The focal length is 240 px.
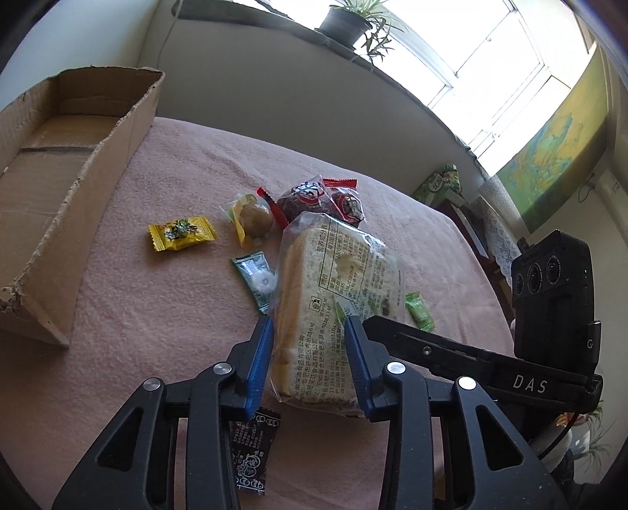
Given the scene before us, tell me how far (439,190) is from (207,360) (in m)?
1.06

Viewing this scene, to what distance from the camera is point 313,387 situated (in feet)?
0.31

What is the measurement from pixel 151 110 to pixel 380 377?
0.27 m

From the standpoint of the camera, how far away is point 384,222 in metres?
0.31

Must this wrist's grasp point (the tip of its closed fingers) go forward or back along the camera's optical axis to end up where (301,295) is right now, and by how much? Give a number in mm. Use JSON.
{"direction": "back", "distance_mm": 18}

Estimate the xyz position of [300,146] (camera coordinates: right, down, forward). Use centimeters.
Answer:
(-3.0, -36.8, 71.9)

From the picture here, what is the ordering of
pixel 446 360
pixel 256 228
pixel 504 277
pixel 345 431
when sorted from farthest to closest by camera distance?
pixel 504 277, pixel 256 228, pixel 345 431, pixel 446 360

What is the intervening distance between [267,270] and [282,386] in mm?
91

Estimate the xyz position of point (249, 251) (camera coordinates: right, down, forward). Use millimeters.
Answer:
(-44, -7, 175)

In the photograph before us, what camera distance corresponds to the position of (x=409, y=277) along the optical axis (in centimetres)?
26.6

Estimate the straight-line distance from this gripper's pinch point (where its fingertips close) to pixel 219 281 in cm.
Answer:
6.4

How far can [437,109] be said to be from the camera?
1356 mm

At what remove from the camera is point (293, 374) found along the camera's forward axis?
95 mm

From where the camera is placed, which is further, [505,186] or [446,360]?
[505,186]

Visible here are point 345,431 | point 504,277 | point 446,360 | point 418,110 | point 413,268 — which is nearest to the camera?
point 446,360

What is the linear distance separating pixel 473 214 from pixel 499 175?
0.28 metres

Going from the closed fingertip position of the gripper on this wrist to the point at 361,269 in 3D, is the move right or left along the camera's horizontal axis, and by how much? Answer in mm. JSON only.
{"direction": "right", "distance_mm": 31}

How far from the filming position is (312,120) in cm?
64.7

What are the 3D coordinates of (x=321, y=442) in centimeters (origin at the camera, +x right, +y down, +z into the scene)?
(0.7, 10.9, 11.5)

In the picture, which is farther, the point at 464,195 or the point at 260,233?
the point at 464,195

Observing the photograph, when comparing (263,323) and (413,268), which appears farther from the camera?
(413,268)

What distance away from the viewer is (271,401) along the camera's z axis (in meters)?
0.12

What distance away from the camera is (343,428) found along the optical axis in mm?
127

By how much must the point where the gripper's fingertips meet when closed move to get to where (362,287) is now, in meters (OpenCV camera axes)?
(0.030, -0.020, 0.004)

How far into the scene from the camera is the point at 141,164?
16.3cm

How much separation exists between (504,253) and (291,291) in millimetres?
1361

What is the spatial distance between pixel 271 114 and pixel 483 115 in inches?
76.49
